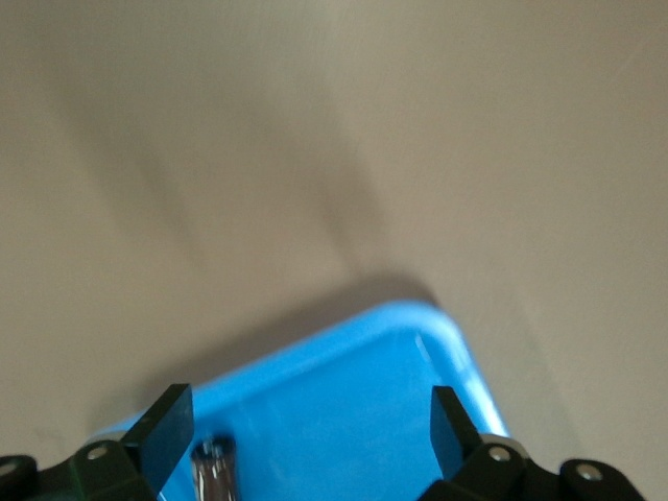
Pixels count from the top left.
Query: the depth at the point at 311,375?
[1] 117.0 cm [2] 247.0 cm [3] 26.2 cm [4] 55.4 cm
Result: [3] 26.2 cm
Query: how far away is the point at 592,67 from the camera in this shot
[1] 36.9 cm [2] 22.4 cm
Result: [2] 22.4 cm
Query: The point at 533,479 — depth?
[1] 10.0 cm [2] 15.3 cm
Result: [1] 10.0 cm
Query: Checking: how far is the point at 390,211 from my camera right now?
[1] 52.9 cm [2] 24.5 cm
Result: [2] 24.5 cm
Query: the camera and the point at 449,357 less than 11 cm apart?
[1] Yes [2] No
Result: [2] No
Query: From the camera, how far is the point at 126,244?
[1] 54.6 cm [2] 25.9 cm
Result: [2] 25.9 cm
Query: please estimate depth for the point at 384,355
[1] 25.7 cm [2] 48.3 cm [3] 13.6 cm [4] 7.3 cm
Result: [1] 25.7 cm
